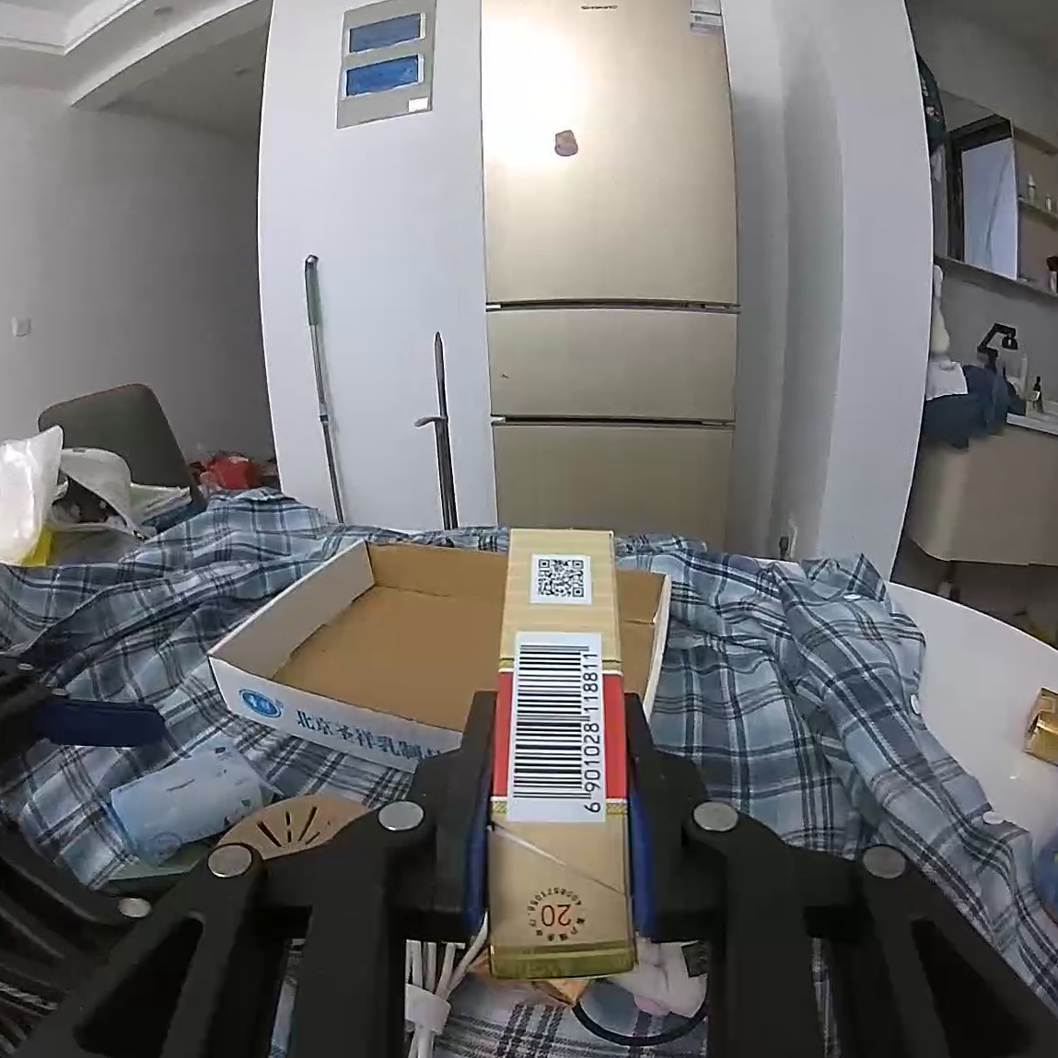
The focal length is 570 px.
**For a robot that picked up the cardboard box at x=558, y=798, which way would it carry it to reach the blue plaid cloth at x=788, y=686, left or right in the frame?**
right

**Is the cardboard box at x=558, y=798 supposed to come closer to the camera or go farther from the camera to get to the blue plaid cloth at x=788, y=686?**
farther

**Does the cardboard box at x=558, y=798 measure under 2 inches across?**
yes

